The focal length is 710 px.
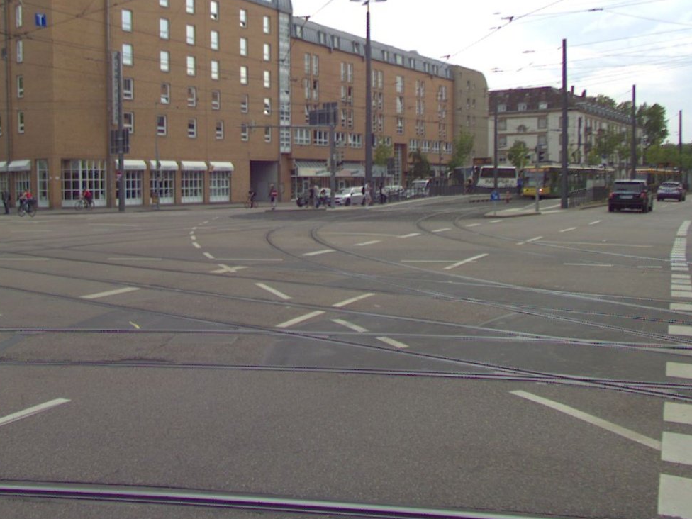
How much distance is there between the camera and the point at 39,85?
5048 cm

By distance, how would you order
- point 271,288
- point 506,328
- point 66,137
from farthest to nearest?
1. point 66,137
2. point 271,288
3. point 506,328

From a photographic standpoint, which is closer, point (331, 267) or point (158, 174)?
point (331, 267)

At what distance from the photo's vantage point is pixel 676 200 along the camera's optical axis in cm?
6184

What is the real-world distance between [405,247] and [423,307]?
33.8 feet

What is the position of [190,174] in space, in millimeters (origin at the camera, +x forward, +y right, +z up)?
(62323, -14018, 7447)

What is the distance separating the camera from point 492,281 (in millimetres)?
12563

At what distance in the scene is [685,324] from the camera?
8.71 m

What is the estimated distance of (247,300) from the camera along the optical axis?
1033 cm

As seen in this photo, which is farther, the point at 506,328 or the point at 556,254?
the point at 556,254

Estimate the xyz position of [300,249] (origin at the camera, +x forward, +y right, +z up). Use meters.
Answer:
(19.86, -1.32, 0.29)

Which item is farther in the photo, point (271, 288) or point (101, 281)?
point (101, 281)

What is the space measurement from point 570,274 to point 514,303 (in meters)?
3.78

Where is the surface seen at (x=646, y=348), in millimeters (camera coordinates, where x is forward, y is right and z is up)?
(7479, 2842, -810)

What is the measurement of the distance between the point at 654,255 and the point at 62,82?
148ft

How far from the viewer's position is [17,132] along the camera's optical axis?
53185 millimetres

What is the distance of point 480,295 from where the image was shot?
1097 cm

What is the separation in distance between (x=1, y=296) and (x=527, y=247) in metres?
13.7

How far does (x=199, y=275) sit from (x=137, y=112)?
4731 cm

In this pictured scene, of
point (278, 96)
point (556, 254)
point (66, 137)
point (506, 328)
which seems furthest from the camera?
point (278, 96)

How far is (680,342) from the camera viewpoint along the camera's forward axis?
7.74 meters

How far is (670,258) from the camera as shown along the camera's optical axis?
17039 mm

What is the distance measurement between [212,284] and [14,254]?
8.81m
